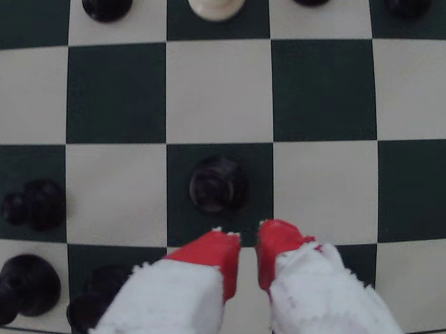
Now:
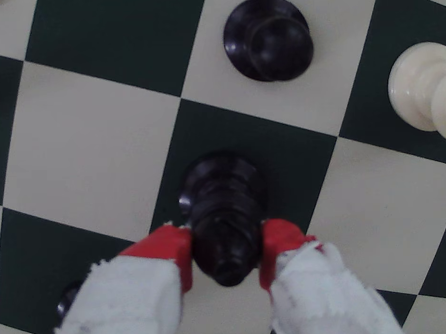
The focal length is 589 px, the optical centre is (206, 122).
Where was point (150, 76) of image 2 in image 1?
[48, 40]
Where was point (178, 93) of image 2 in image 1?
[64, 45]
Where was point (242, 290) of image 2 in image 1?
[132, 164]
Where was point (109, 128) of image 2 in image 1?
[31, 76]
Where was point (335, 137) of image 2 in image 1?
[161, 44]
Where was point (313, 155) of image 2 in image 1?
[150, 59]
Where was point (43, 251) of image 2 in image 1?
[4, 169]
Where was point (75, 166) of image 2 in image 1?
[15, 105]
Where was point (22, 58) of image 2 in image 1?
out of view
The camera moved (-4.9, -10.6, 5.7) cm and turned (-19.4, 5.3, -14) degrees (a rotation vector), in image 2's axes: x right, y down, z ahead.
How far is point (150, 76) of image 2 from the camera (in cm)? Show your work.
In image 1: (48, 40)
Lens distortion: too large to triangulate
Depth ≈ 13.0 cm
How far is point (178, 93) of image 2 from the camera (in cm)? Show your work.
In image 1: (64, 45)
Lens distortion: too large to triangulate
Depth ≈ 13.0 cm
